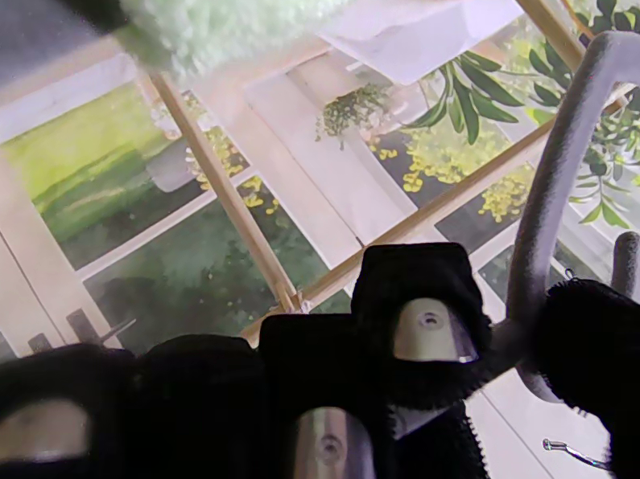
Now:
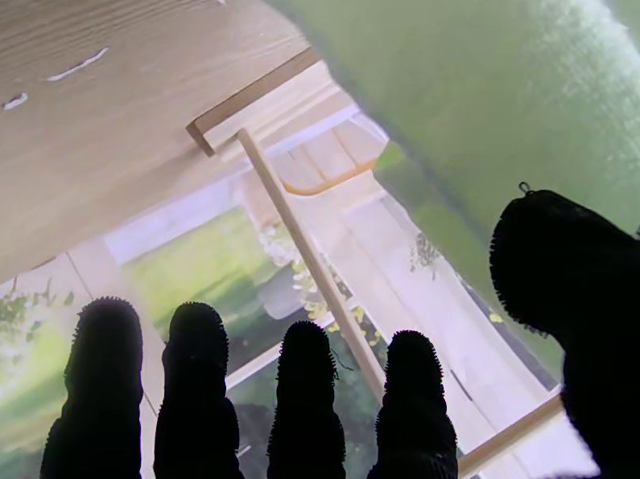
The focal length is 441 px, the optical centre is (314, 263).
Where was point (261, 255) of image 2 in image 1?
[151, 129]
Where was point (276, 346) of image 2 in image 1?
[165, 219]
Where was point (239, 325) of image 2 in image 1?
[125, 199]
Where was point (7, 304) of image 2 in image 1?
out of view
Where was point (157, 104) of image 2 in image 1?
out of view
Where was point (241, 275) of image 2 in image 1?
[129, 149]
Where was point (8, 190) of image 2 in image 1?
out of view
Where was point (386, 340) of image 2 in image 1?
[286, 211]
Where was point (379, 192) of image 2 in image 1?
[286, 66]
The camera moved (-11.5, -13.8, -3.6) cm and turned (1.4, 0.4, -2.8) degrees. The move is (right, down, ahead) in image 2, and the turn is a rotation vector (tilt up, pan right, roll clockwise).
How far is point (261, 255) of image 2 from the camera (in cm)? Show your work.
In image 1: (151, 129)
Lens distortion: small
With the camera's turn undone = (151, 129) rotated by (-1.4, -0.4, 2.8) degrees = (155, 133)
Disparity in y = 133 - 255 = -122 px
Pixels from centre = 133 - 263 = -130 px
Depth = (focal length * move down - pixels from centre * move ahead) / disparity = (441 * (-13.8) - (-130) * (-3.6)) / (-122) = (-6085.8 - 468) / (-122) = -6553.8 / (-122) = 53.7 cm
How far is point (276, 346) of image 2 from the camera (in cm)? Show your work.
In image 1: (165, 219)
Lens distortion: small
With the camera's turn undone = (165, 219) rotated by (-1.4, -0.4, 2.8) degrees = (164, 222)
Disparity in y = 222 - 346 = -124 px
Pixels from centre = 222 - 263 = -41 px
Depth = (focal length * move down - pixels from centre * move ahead) / disparity = (441 * (-13.8) - (-41) * (-3.6)) / (-124) = (-6085.8 - 147.6) / (-124) = -6233.4 / (-124) = 50.3 cm
